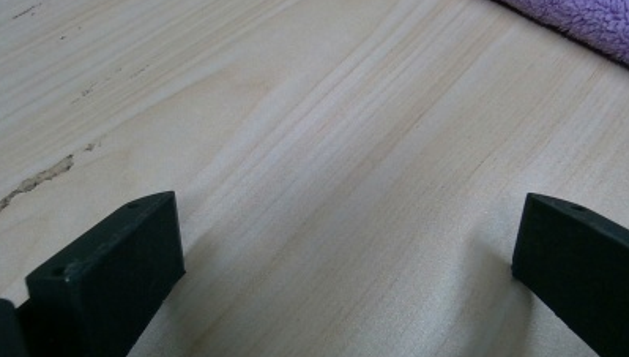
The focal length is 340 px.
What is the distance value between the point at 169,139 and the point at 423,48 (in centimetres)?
10.4

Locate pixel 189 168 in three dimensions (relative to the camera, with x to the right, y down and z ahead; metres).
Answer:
(-0.041, -0.003, 0.114)

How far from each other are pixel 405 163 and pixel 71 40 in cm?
14.3

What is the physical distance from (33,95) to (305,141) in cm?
10.4

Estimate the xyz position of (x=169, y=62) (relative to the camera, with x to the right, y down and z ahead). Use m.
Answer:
(-0.057, -0.046, 0.135)

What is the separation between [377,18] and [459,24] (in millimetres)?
35

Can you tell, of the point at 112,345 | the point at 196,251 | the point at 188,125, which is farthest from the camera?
the point at 188,125

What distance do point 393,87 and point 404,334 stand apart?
3.35 inches

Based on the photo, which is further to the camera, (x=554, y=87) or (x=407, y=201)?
(x=554, y=87)

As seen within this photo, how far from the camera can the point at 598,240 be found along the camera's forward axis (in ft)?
0.20

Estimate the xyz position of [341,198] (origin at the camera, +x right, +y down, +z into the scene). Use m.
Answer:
(0.009, 0.006, 0.109)

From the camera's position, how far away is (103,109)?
12.5cm

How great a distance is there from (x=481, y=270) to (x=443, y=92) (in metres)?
0.07

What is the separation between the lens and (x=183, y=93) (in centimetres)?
12.8

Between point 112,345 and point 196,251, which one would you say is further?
point 196,251

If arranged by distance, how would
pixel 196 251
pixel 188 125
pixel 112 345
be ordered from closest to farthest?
1. pixel 112 345
2. pixel 196 251
3. pixel 188 125

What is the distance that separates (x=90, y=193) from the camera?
0.11 metres

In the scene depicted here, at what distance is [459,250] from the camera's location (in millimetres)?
101

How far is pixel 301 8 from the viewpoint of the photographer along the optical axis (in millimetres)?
149

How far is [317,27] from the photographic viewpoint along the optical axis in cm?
14.4

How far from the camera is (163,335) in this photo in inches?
3.58

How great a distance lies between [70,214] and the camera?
107 mm
